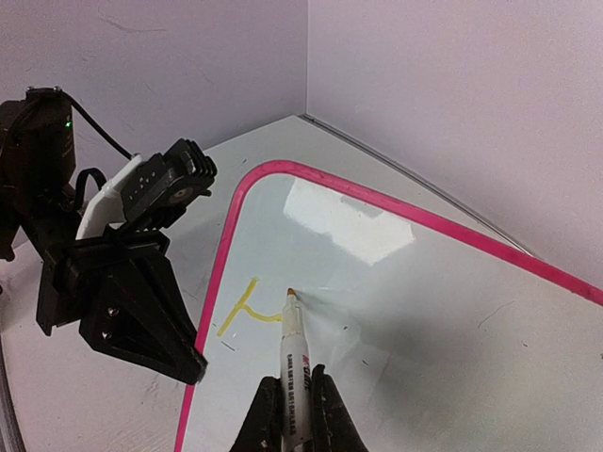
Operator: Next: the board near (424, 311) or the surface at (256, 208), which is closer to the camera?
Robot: The board near (424, 311).
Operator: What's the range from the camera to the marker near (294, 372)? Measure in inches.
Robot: 4in.
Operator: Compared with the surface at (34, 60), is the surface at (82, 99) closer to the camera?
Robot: No.
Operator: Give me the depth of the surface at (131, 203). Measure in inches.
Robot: 6in.
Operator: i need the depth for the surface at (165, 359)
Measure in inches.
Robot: 7in.
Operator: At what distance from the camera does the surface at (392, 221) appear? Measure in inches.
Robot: 5in.
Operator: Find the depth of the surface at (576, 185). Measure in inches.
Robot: 14in.
